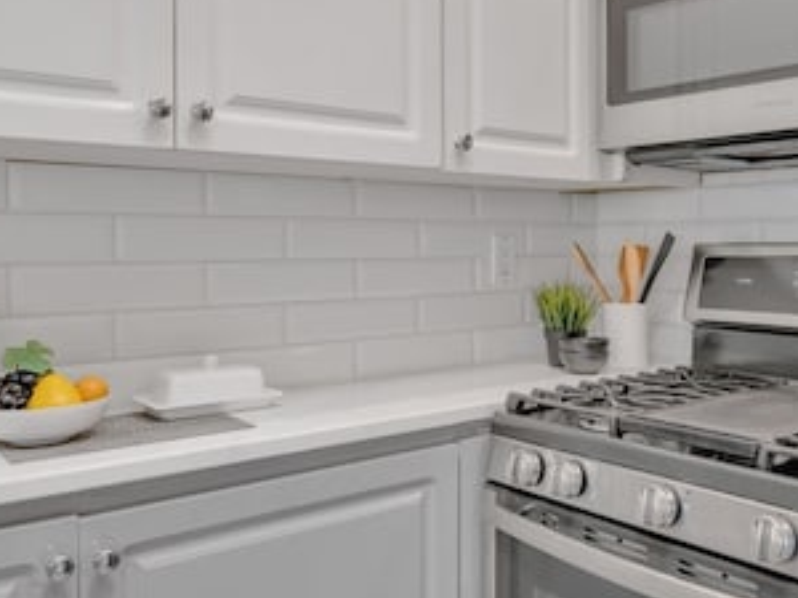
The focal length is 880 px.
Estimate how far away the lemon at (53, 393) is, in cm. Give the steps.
Edges: (26, 403), (81, 399)
Physical size ≈ 8.3 cm
Size in the image = √((81 − 26)² + (403 − 399)²) = 55 px
Depth = focal length × physical size / size in the image = 880 × 8.3 / 55 = 132.8 cm
